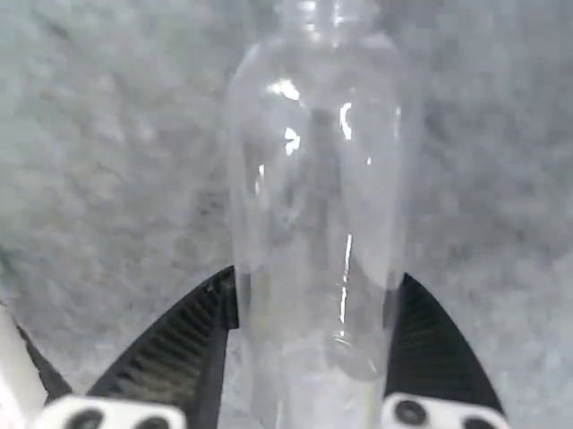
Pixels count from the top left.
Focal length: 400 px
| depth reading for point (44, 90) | 12.3 centimeters |
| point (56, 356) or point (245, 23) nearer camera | Point (245, 23) |
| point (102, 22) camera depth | 11.3 centimeters |
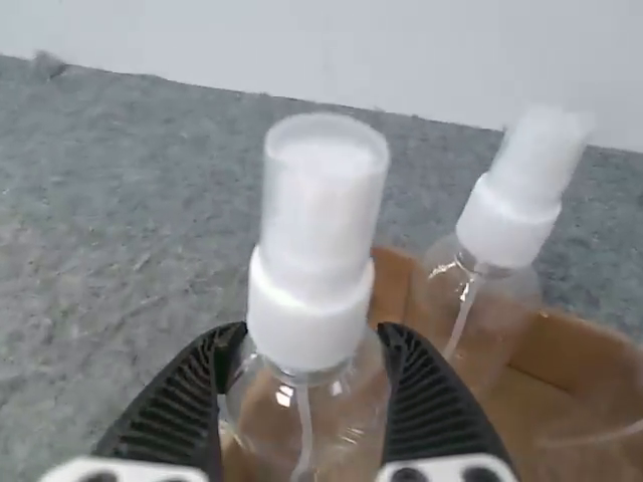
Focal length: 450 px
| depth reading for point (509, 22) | 29.7 centimeters |
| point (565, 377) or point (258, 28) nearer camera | Point (565, 377) |
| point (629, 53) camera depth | 29.0 centimeters |
